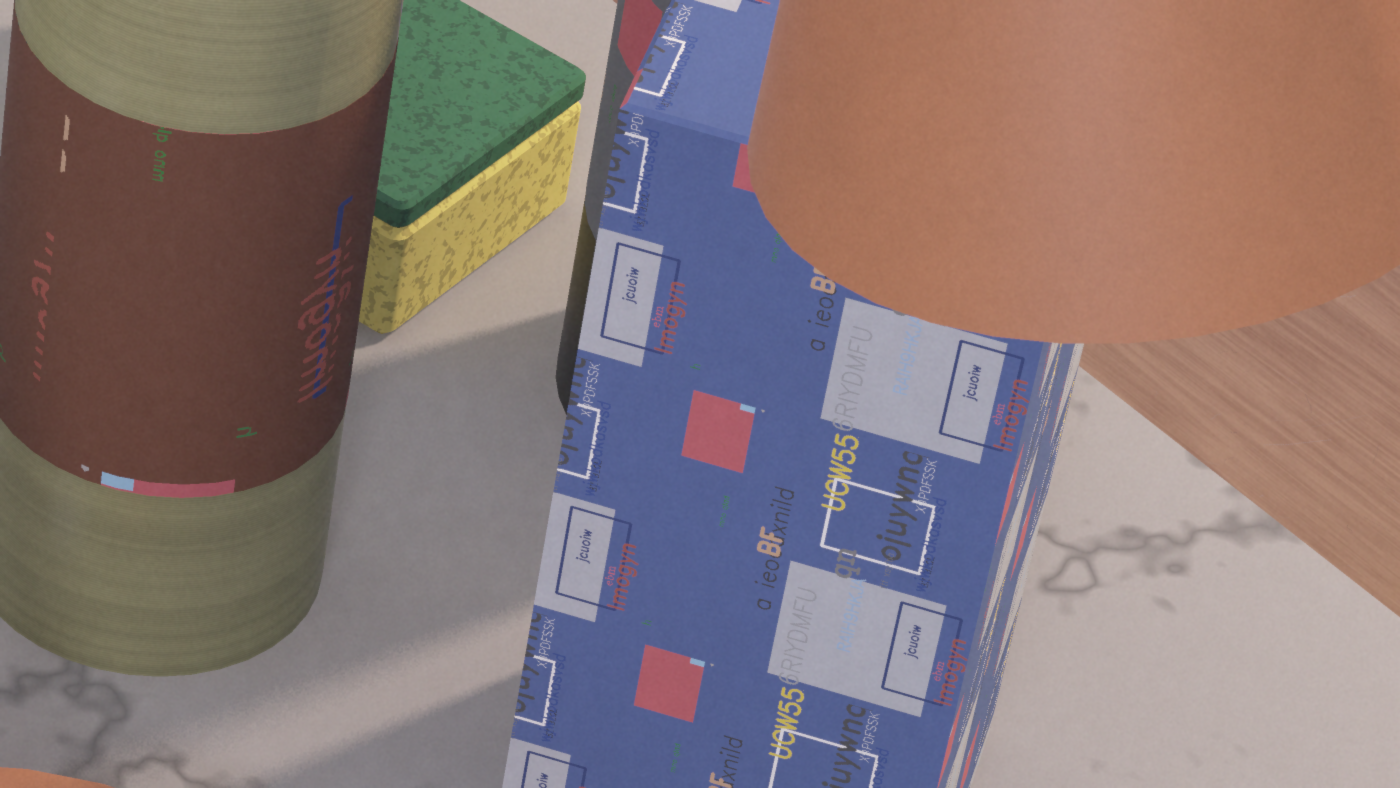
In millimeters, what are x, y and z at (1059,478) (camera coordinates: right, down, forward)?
(63, 15, 1067)

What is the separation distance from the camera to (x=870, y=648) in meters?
0.887

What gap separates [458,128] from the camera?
1.067 m

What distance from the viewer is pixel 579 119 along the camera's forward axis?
3.691 feet

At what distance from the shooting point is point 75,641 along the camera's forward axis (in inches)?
39.12

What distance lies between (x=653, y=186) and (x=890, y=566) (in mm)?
71

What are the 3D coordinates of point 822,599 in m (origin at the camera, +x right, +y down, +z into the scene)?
(0.018, 0.030, 0.884)

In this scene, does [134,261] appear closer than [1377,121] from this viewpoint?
No

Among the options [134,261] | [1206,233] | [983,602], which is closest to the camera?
[1206,233]

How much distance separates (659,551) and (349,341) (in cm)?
10.8

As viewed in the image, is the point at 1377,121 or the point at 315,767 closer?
the point at 1377,121

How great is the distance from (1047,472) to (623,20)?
0.113 metres

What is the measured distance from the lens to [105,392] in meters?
0.958

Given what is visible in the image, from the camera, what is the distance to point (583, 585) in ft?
2.935

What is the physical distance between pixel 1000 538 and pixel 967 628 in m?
0.014

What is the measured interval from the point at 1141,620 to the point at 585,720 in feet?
0.529

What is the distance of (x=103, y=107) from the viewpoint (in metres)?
0.923

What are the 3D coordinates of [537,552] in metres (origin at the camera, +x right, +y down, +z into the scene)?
(-0.028, 0.027, 1.033)

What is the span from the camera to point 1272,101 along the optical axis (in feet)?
2.221

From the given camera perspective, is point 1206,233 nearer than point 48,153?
Yes

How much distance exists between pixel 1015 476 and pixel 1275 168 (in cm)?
19.5

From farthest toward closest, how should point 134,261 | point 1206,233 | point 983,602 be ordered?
point 134,261, point 983,602, point 1206,233

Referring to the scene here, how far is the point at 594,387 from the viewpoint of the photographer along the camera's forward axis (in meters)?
0.871
